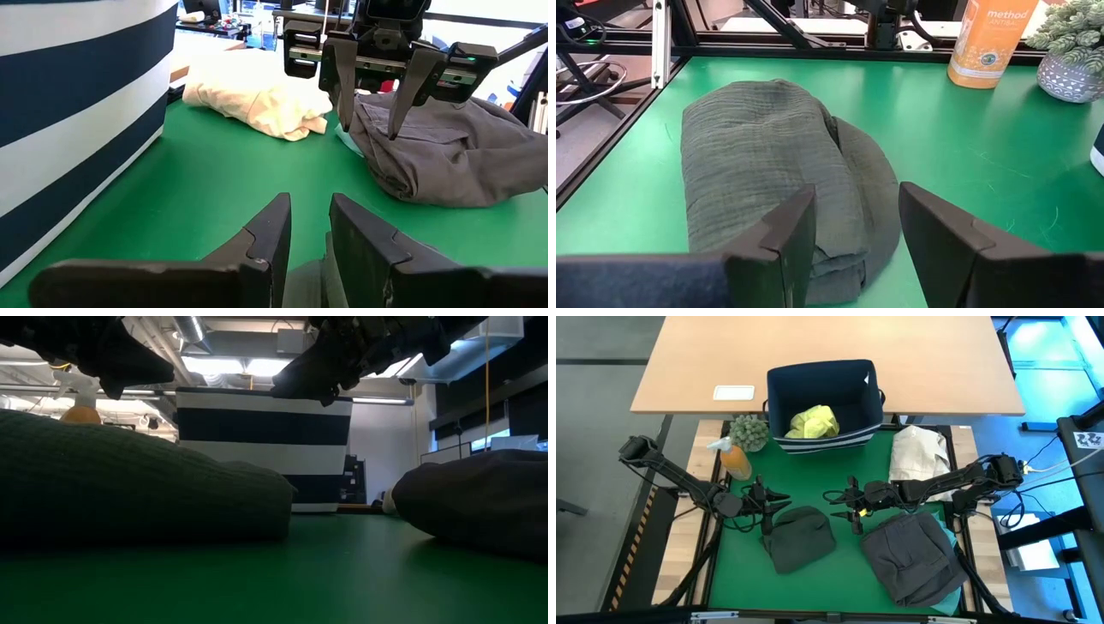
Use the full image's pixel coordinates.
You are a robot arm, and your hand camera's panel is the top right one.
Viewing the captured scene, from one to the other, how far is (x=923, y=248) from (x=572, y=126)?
2.21m

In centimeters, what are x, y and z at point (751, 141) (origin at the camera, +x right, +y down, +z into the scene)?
(-6.8, -1.0, 24.6)

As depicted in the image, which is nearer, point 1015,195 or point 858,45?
point 1015,195

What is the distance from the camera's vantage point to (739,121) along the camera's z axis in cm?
26.7

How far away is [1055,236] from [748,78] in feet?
1.49

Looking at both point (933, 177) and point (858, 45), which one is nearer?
point (933, 177)

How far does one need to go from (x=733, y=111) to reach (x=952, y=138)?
267 mm

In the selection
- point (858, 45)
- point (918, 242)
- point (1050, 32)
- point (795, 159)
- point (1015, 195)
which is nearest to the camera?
point (918, 242)

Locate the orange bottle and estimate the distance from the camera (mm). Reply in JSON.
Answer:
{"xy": [988, 42], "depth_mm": 380}

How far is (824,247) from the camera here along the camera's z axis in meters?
0.20

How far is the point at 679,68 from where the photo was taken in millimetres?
489

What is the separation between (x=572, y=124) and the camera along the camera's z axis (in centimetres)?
165.2

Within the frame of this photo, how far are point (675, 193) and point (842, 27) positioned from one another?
17.49 inches

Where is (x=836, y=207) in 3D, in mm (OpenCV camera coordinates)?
(6, 42, 213)

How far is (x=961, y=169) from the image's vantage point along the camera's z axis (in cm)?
32.2

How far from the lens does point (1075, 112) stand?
0.39 m

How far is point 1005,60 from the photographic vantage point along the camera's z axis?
15.58 inches

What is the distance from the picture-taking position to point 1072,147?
13.46 inches

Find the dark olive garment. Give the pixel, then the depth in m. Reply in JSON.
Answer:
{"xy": [770, 163], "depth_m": 0.236}
